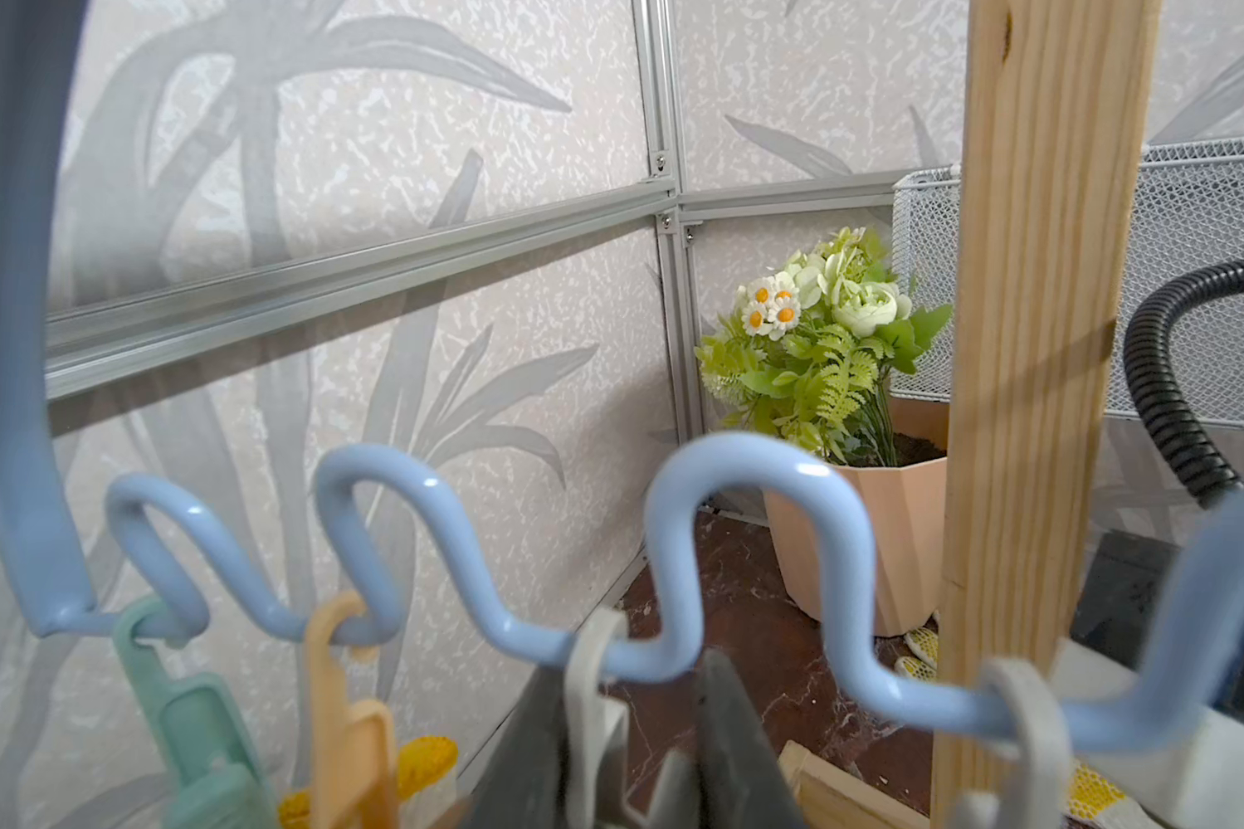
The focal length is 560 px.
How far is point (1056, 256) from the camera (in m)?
0.179
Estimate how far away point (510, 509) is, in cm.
51.6
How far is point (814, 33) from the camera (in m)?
0.558
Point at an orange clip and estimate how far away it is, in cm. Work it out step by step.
Pixel: (363, 726)
Opposite edges: (312, 731), (393, 730)
Size in the image = sqrt((393 - 312)^2 + (731 - 730)^2) = 81 px
Actual size ≈ 1.2 cm
Depth = focal length * actual size / size in the image = 560 * 1.2 / 81 = 8.3 cm
